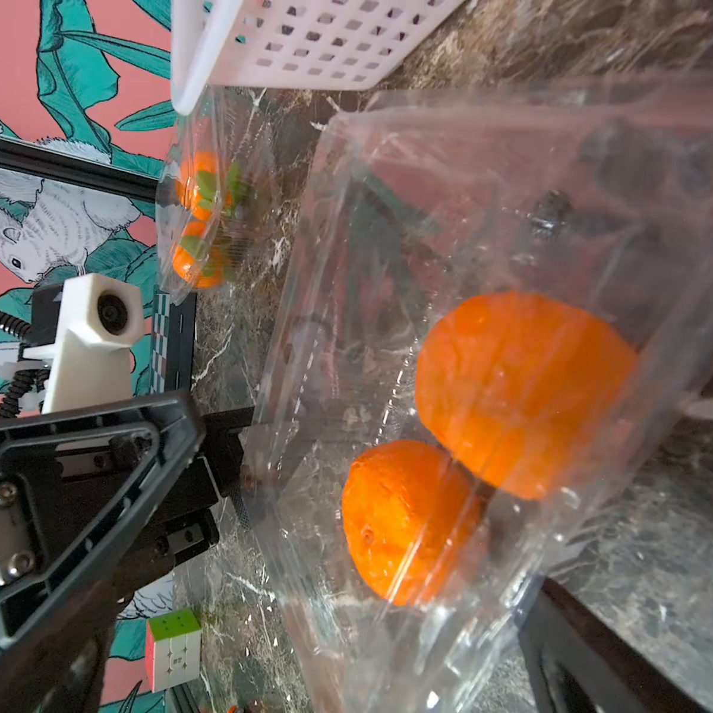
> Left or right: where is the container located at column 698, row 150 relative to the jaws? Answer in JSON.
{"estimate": "right"}
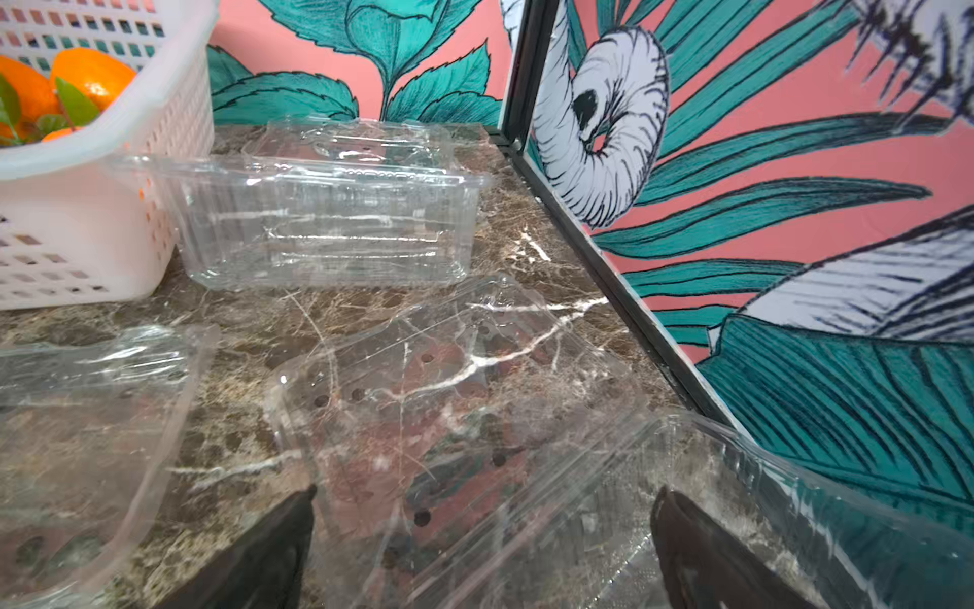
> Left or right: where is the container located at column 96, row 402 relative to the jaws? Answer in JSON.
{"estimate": "left"}
